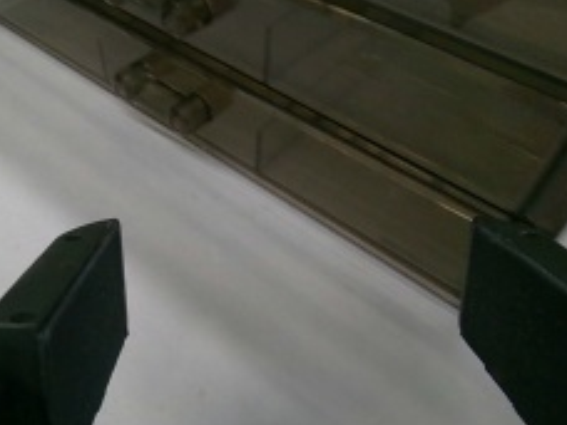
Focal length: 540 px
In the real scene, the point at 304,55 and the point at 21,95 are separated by 0.119 meters, point to point.
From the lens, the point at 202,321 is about 0.143 meters away.
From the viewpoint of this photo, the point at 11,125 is 0.183 meters away.
